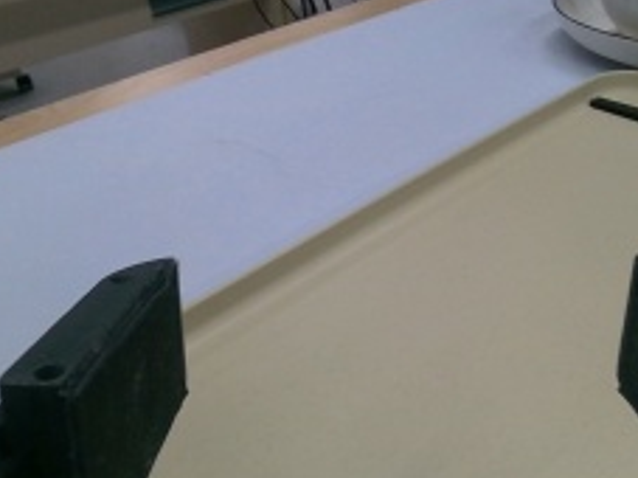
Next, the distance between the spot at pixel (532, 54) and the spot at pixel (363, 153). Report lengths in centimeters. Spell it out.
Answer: eighteen centimetres
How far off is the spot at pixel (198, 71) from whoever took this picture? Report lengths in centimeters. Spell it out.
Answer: fifty-two centimetres
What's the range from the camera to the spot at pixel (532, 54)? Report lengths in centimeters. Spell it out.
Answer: forty-four centimetres
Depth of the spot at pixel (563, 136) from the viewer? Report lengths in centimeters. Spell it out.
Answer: thirty-four centimetres
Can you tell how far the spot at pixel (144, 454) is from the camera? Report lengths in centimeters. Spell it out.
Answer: eight centimetres
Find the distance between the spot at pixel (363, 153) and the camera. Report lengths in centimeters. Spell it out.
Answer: thirty-five centimetres
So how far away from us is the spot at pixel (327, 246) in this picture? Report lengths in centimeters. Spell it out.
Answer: twenty-seven centimetres
